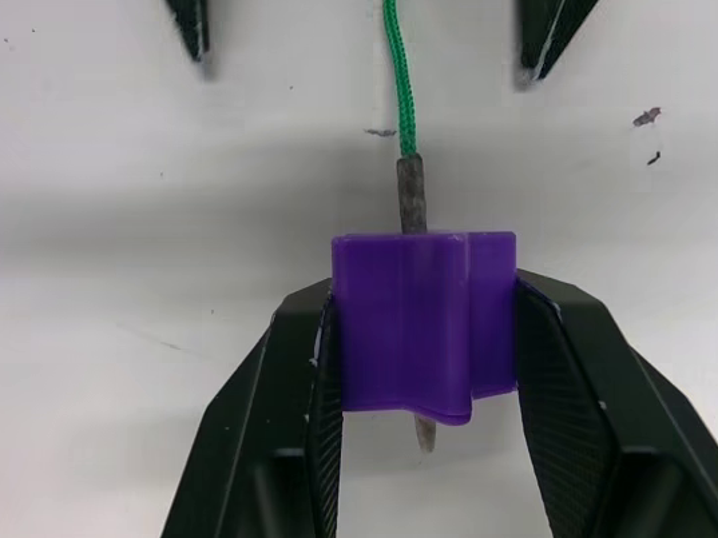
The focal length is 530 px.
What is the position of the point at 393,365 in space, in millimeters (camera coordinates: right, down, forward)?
(6, 15, 85)

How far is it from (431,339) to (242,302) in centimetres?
4.1

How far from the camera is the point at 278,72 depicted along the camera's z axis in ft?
0.340

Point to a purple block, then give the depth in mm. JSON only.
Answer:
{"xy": [423, 321], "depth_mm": 83}

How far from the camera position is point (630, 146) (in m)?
0.116

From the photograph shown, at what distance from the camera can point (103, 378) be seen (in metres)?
0.101

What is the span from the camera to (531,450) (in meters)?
0.087

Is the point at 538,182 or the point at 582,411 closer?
the point at 582,411

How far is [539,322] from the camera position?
7.8 centimetres

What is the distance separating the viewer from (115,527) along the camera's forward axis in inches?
4.02

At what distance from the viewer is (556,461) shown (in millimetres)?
74

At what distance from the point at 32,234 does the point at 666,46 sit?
141mm

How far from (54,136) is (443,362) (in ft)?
0.270

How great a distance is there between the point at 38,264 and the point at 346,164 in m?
0.062

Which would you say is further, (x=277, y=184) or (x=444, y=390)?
(x=277, y=184)

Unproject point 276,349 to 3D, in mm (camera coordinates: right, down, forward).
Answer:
(-11, 11, 72)

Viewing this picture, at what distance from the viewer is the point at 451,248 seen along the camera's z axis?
8.0 cm
